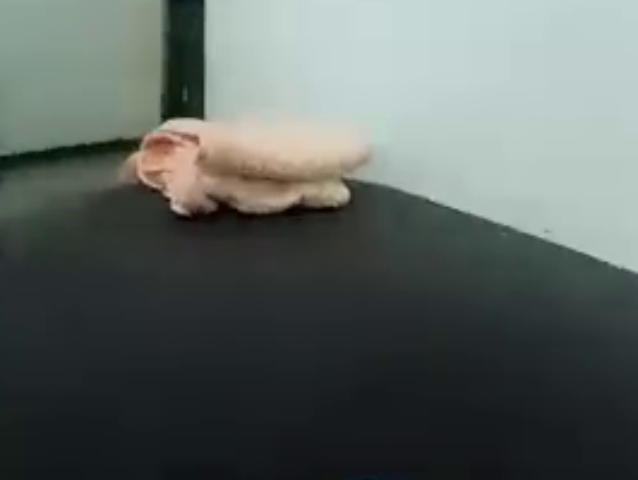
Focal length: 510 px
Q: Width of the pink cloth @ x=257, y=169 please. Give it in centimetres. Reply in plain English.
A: The pink cloth @ x=257, y=169 has a width of 7.3 centimetres.
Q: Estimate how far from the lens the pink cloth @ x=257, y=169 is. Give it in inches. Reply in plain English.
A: In this image, the depth of the pink cloth @ x=257, y=169 is roughly 15.6 inches.
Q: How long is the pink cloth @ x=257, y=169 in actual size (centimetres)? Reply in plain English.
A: The true length of the pink cloth @ x=257, y=169, not its pixel size, is 22.0 centimetres.
